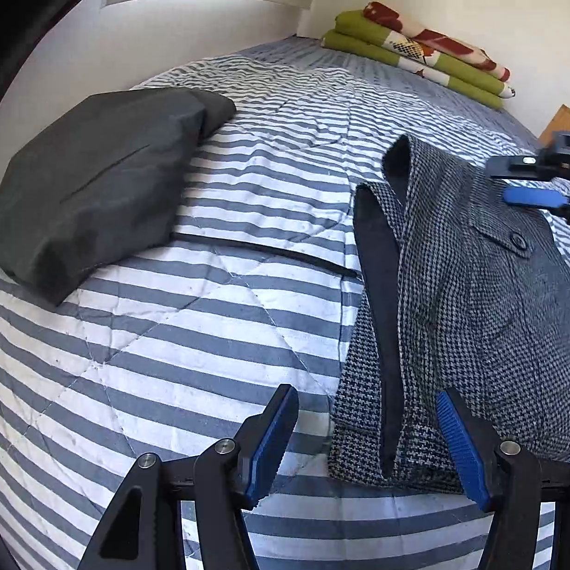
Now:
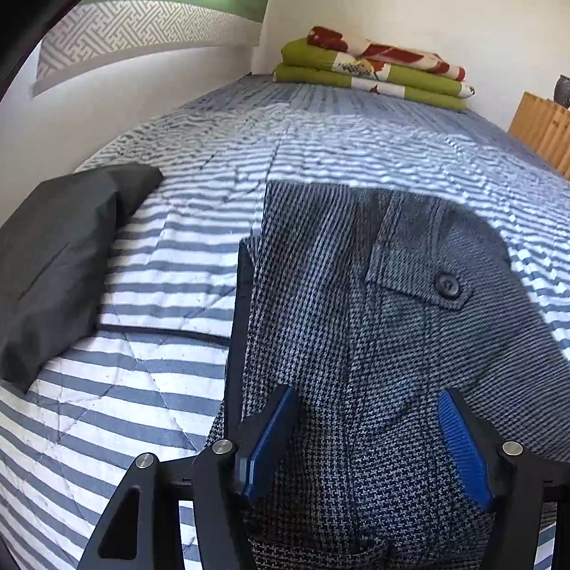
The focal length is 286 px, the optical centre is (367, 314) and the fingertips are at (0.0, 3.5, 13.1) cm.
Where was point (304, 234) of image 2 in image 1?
[436, 179]
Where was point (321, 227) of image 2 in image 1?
[445, 177]
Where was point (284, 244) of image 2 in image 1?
[424, 183]
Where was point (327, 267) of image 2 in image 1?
[450, 206]
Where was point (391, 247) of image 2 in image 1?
[480, 206]
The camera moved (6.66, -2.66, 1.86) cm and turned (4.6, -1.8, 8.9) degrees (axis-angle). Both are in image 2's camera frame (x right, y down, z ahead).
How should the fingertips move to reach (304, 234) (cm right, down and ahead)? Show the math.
In image 1: (436, 179)
Lens distortion: large, but it has little effect on this depth
With the camera's turn undone = (436, 179) rotated by (-4.6, 1.8, -8.9) degrees = (424, 196)
Shift in x = 424 - 304 = 120 px
Pixels from centre = 424 - 367 = 57 px
Depth = (focal length * move right - pixels from centre * move ahead) / shift = (286 * 6.66 - 57 * 1.86) / 120 = (1904.76 - 106.02) / 120 = 1798.74 / 120 = 15.0 cm
Right of the camera: about -3.4 cm
Down from the camera: about -4.4 cm
Offset = (right, down, depth) - fingertips = (-3.4, -4.4, 15.0) - (0.0, 3.5, 13.1) = (-3.4, -7.9, 1.9) cm
Would the fingertips close on that exact spot? no
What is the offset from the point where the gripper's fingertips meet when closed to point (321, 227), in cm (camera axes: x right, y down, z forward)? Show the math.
In image 1: (445, 177)
Lens distortion: large, but it has little effect on this depth
With the camera's turn undone = (445, 177) rotated by (-4.6, 1.8, -8.9) degrees = (432, 193)
Shift in x = 432 - 321 = 111 px
Pixels from centre = 432 - 367 = 65 px
Depth = (focal length * move right - pixels from centre * move ahead) / shift = (286 * 6.66 - 65 * 1.86) / 111 = (1904.76 - 120.9) / 111 = 1783.86 / 111 = 16.1 cm
Right of the camera: about -2.7 cm
Down from the camera: about -5.1 cm
Offset = (right, down, depth) - fingertips = (-2.7, -5.1, 16.1) - (0.0, 3.5, 13.1) = (-2.7, -8.6, 3.0) cm
Would the fingertips close on that exact spot? no
